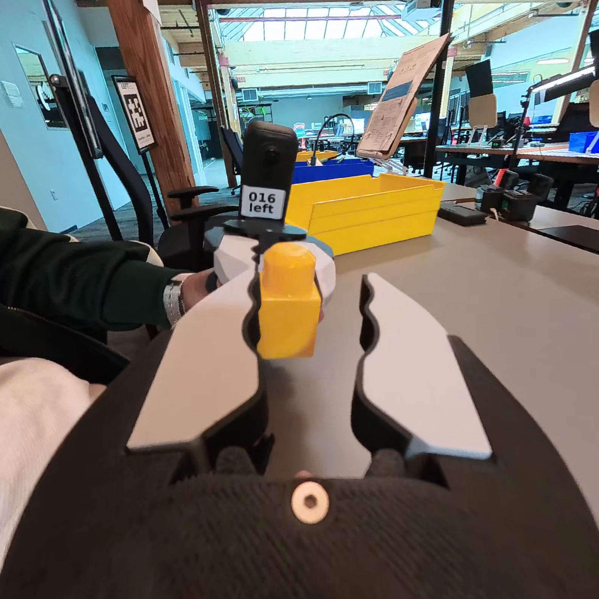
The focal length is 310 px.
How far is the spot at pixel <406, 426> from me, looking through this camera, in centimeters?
6.7 centimetres
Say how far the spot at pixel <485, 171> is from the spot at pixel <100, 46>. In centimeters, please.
589.8 centimetres
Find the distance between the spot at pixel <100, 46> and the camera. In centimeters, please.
476.7 centimetres
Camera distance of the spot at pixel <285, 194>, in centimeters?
27.9 centimetres
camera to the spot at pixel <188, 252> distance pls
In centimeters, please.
115.8 centimetres
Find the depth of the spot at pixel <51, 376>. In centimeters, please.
28.0 centimetres
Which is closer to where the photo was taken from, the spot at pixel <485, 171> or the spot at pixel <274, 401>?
the spot at pixel <274, 401>
